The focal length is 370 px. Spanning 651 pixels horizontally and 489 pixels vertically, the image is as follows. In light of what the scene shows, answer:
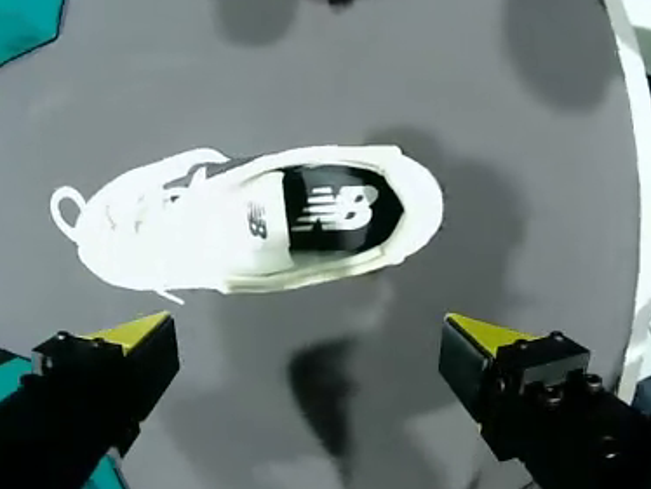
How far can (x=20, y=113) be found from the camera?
0.30 meters

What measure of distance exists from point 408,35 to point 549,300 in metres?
0.27

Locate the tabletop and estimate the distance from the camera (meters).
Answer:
(477, 33), 0.262 meters

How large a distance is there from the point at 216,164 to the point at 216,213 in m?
0.06

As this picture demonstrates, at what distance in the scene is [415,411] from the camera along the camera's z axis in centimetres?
32.0

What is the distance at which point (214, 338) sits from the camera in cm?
32.2

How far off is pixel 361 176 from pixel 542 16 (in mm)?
243

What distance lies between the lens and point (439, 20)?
263 mm

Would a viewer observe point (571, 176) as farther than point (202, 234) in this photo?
Yes

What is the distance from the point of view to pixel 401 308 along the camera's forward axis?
0.30 metres

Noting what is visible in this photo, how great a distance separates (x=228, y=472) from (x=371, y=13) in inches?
19.18

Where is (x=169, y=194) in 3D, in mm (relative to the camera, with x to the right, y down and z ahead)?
(-106, -32, 233)

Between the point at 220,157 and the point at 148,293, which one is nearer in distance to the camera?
the point at 220,157

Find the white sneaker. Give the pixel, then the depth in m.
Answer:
[253, 221], 0.205 m

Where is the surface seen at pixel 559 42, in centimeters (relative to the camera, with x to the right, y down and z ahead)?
(22.3, -18.0, 25.6)

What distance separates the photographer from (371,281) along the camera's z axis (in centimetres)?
30.2

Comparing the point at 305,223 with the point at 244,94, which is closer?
the point at 305,223

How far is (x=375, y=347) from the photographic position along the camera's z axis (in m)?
0.31

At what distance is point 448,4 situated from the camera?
0.851 feet
